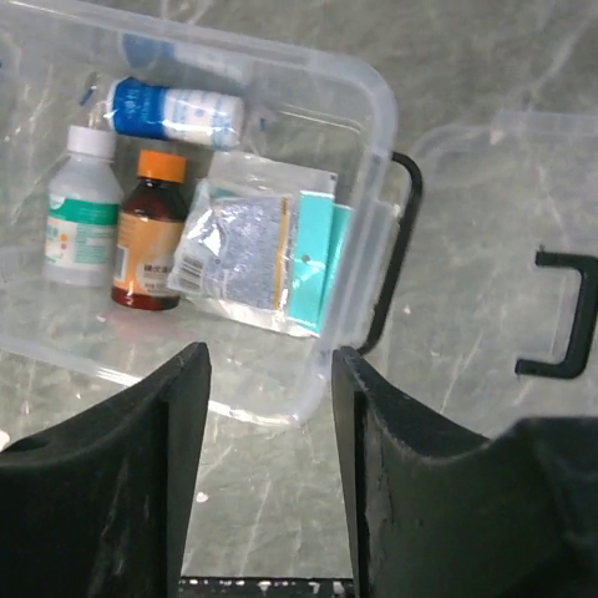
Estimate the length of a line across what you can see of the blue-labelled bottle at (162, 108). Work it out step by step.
Physical span ≈ 3.0 cm
Opposite edges: (157, 138), (166, 88)
Apparent span = √((166 - 157)² + (138 - 88)²) = 51 px
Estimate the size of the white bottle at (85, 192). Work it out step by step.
Physical span ≈ 9.7 cm
Opposite edges: (72, 283), (94, 130)
Apparent span = √((94 - 72)² + (283 - 130)²) = 155 px
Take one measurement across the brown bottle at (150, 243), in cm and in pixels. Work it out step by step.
Physical span ≈ 9.7 cm
Opposite edges: (144, 308), (160, 152)
Apparent span = √((160 - 144)² + (308 - 152)²) = 157 px
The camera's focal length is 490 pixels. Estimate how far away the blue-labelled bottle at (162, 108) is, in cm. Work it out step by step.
Distance from the camera = focal length × physical span / apparent span = 490 × 3.0 / 51 = 28.8 cm
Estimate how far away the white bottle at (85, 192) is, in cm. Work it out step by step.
Distance from the camera = focal length × physical span / apparent span = 490 × 9.7 / 155 = 30.7 cm
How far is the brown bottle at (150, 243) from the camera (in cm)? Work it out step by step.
Distance from the camera = focal length × physical span / apparent span = 490 × 9.7 / 157 = 30.3 cm
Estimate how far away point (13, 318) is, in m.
0.26
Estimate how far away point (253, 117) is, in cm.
30.8
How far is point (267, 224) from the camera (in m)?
0.28
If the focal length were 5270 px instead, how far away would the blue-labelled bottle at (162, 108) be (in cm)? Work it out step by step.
Distance from the camera = focal length × physical span / apparent span = 5270 × 3.0 / 51 = 310.0 cm
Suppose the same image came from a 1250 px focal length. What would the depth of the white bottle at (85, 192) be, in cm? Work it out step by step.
Distance from the camera = focal length × physical span / apparent span = 1250 × 9.7 / 155 = 78.2 cm
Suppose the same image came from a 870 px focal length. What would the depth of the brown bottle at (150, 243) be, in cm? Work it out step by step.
Distance from the camera = focal length × physical span / apparent span = 870 × 9.7 / 157 = 53.8 cm
